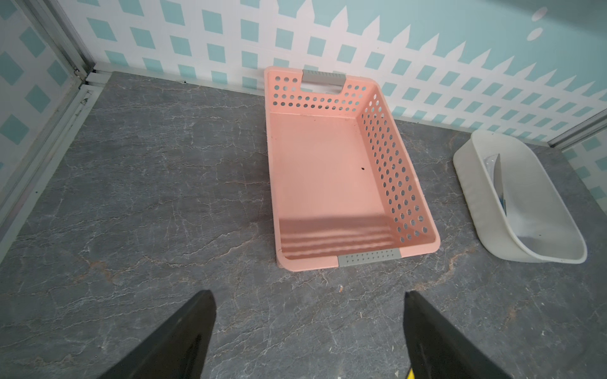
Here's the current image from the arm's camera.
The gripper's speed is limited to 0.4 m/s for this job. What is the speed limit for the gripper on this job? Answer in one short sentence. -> The gripper's speed limit is 0.4 m/s.
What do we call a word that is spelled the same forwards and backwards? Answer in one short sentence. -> It is called a palindrome.
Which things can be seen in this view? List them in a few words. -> Pink basket, white bin, dark gripper fingers, patterned wall, grey surface, bit of something yellow
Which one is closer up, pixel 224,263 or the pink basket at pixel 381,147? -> pixel 224,263
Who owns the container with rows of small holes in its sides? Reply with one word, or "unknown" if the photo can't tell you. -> Unknown
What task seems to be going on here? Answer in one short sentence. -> A gripper seems to be about to move items into or out of containers, but the exact task isn't clear.
